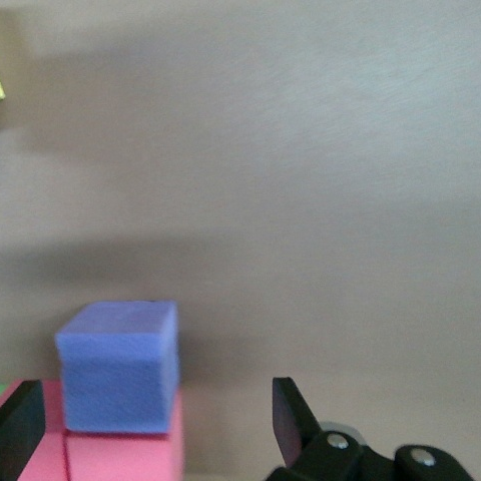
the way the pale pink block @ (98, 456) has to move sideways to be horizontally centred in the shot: right.
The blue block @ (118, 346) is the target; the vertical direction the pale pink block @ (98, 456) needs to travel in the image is up.
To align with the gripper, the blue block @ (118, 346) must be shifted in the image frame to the right.
